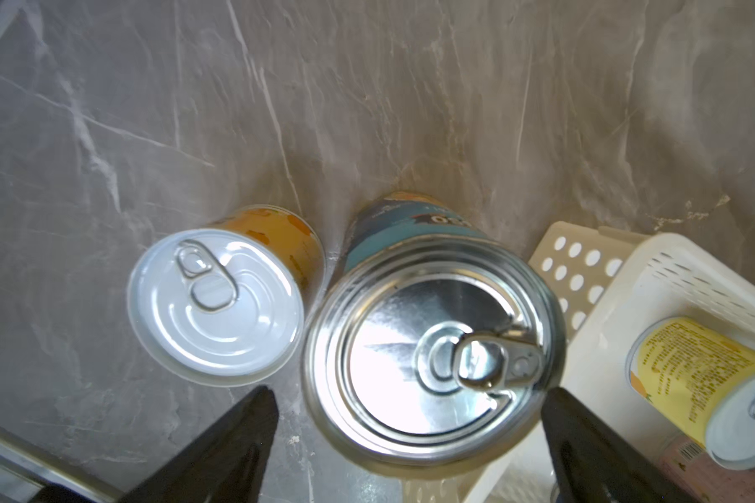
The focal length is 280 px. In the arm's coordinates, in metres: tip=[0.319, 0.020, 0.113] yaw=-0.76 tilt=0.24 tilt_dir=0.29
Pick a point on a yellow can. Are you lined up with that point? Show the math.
Yellow can: at (728, 395)
Going straight down, the gripper lands at: (404, 399)
Offset right in the picture ≈ 0.216 m
Offset up in the picture ≈ -0.063 m
Picture right, in the arm's axes = (cos(yaw), sin(yaw)) = (cos(-0.76), sin(-0.76)) = (0.725, -0.689)
Picture up, in the arm's axes = (-sin(yaw), cos(yaw)) = (0.689, 0.725)
Move = offset right × picture right + offset up × picture up = 0.216 × (0.725, -0.689) + (-0.063) × (0.689, 0.725) = (0.113, -0.194) m
New position = tip + move = (0.319, 0.020) + (0.113, -0.194) = (0.432, -0.174) m
Length of the move = √(0.113² + (-0.194)²) = 0.225 m
Lined up (within 0.02 m)? 0.225 ≥ 0.02, so no
